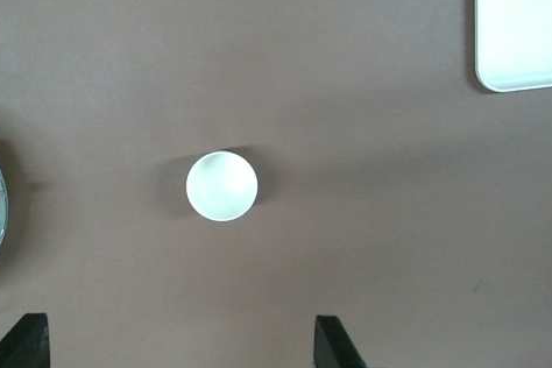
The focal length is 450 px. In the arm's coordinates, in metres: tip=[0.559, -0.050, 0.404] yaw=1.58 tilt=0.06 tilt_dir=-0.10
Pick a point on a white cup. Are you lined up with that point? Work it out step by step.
White cup: pixel (223, 181)
Spot straight below the gripper: (202, 181)
Offset right in the picture ≈ 0.022 m
Offset up in the picture ≈ 0.001 m
Picture right, in the arm's axes = (cos(yaw), sin(yaw)) = (cos(1.58), sin(1.58)) = (-0.009, 1.000)
Picture up, in the arm's axes = (-sin(yaw), cos(yaw)) = (-1.000, -0.009)
Move = offset right × picture right + offset up × picture up = 0.022 × (-0.009, 1.000) + 0.001 × (-1.000, -0.009) = (-0.001, 0.022) m
Target = tip + move = (0.559, -0.050) + (-0.001, 0.022) = (0.558, -0.028) m
Length of the move = √((-0.001)² + 0.022²) = 0.022 m
Lined up (within 0.02 m)? 0.022 ≥ 0.02, so no
